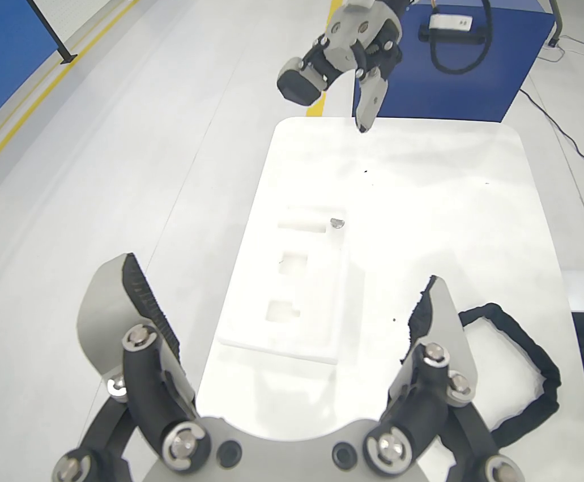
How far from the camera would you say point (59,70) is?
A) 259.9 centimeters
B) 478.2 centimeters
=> A)
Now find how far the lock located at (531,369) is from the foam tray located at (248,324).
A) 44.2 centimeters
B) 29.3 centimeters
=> A)
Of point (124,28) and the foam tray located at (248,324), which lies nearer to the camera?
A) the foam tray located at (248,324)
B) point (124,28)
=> A)
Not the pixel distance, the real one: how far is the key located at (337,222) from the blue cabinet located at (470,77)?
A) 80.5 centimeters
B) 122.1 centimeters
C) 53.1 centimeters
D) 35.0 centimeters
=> C)
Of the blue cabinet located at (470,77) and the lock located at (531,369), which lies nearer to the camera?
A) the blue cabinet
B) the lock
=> B)
